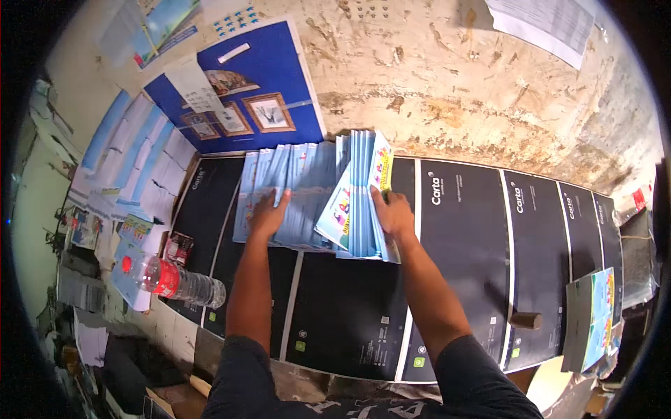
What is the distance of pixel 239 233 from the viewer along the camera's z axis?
56.8 centimetres

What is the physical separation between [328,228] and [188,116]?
632 mm

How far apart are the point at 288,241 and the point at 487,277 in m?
0.510

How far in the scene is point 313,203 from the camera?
1.753ft

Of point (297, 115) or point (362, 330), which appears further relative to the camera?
point (297, 115)

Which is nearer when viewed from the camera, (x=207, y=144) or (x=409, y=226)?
(x=409, y=226)

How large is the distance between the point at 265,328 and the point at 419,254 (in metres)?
0.311

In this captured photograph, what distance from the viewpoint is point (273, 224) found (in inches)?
17.58

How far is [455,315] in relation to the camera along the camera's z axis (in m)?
0.277

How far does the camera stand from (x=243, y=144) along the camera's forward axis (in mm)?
675

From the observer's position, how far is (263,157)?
25.28 inches

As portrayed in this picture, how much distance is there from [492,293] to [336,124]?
1.996 feet

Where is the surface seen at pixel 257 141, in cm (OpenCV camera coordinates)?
(-27.9, -23.4, 65.0)

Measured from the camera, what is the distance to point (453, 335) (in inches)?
10.10

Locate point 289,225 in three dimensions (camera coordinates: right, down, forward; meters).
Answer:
(-0.127, 0.036, 0.521)

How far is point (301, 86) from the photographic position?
44.1 cm

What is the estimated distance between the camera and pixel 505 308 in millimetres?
385

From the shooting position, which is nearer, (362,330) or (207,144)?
(362,330)

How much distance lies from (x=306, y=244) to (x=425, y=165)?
15.65 inches

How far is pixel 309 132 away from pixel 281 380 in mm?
1385

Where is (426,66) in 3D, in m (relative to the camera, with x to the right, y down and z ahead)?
(0.172, -0.292, 0.335)
